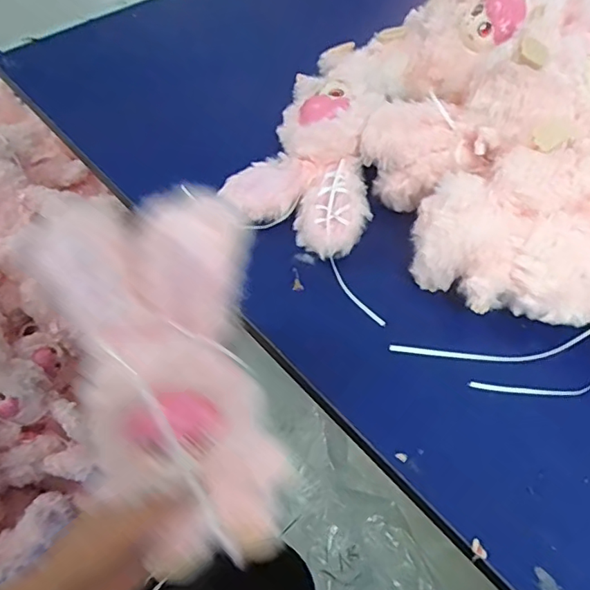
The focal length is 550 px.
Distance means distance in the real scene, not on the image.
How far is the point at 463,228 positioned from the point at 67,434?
59.9 cm

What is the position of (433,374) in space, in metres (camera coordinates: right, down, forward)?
(0.100, 0.058, 0.397)

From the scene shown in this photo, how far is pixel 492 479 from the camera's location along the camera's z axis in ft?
1.165

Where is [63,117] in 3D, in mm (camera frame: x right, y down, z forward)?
(-274, -209, 650)

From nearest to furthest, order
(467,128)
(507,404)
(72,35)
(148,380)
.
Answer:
(148,380)
(507,404)
(467,128)
(72,35)

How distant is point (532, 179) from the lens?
39.0 centimetres

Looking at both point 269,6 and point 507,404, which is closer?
point 507,404

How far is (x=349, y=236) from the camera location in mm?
437

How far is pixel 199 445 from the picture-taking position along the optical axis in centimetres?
31.1

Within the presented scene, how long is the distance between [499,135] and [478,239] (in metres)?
0.090

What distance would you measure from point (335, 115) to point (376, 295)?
15.5cm

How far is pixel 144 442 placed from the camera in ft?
1.011

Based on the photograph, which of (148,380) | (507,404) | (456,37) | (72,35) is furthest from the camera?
(72,35)

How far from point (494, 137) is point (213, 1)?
44.0 centimetres

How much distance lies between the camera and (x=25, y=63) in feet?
1.842

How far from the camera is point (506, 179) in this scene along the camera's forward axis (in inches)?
15.69

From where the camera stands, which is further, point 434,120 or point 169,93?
point 169,93

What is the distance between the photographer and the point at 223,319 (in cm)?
34.1

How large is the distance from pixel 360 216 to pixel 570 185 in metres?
0.153

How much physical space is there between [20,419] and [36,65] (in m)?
0.444

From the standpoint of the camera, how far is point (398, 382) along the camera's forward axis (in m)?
0.393

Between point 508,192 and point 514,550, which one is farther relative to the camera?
point 508,192

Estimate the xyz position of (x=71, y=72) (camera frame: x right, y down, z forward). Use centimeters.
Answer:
(-24.5, -24.3, 60.4)
